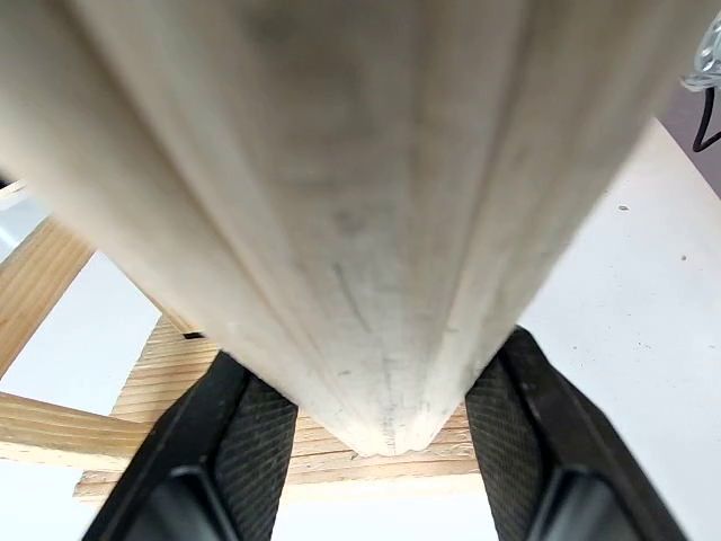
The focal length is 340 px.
Q: How far does the camera sit from point column 390, row 273, in mm? Leave out the unit.
A: 48
Q: So how far away from us is point column 203, row 393 in this picture, in mm? Leave out the unit.
A: 62
Q: In this photo, does point column 68, row 194 lie less than 70 mm from the point the shot was taken from?
A: yes
Q: distance from camera to point column 706, row 306, in mm? Leave out the unit.
A: 235
Q: Order point column 266, row 198 and point column 249, row 357 by distance to the camera: which is closest?
A: point column 266, row 198
Q: How far is point column 706, row 306 away from point column 68, row 194, in mm? Leave out the unit.
A: 332
Q: Range to point column 397, row 372, in mm? Leave out the unit.
A: 65
